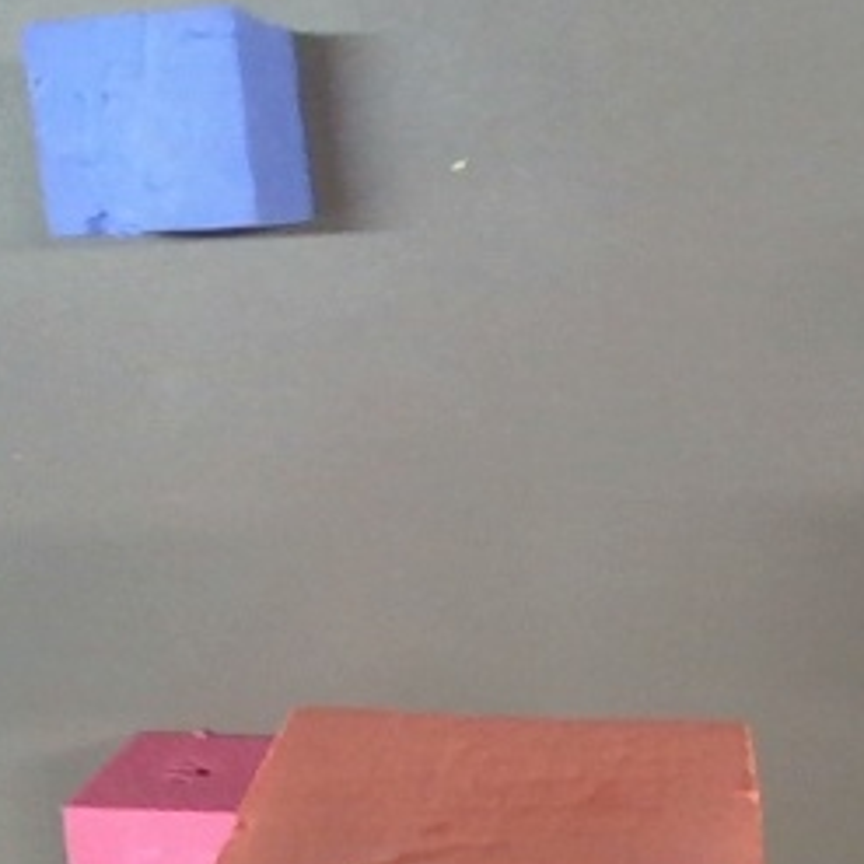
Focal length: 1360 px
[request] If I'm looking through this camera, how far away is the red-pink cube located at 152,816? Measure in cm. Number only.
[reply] 43.1
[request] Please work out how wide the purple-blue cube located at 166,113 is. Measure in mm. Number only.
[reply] 77
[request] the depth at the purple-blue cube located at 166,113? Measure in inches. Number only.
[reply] 14.7
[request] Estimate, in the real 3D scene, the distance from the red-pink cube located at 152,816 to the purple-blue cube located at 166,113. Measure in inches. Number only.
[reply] 8.5
